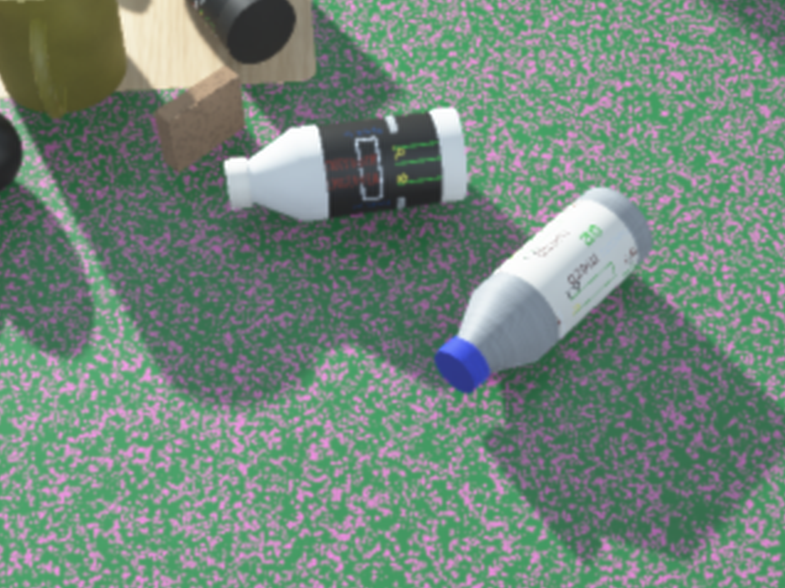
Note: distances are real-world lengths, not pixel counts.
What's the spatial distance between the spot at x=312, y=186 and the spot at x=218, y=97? around 10.0 cm
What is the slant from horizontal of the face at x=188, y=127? around 89°
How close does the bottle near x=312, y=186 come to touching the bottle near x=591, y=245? around 5.7 cm
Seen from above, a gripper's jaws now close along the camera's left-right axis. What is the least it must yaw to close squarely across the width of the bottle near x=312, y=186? around 78°
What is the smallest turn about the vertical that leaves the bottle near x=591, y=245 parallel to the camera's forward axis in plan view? around 42°
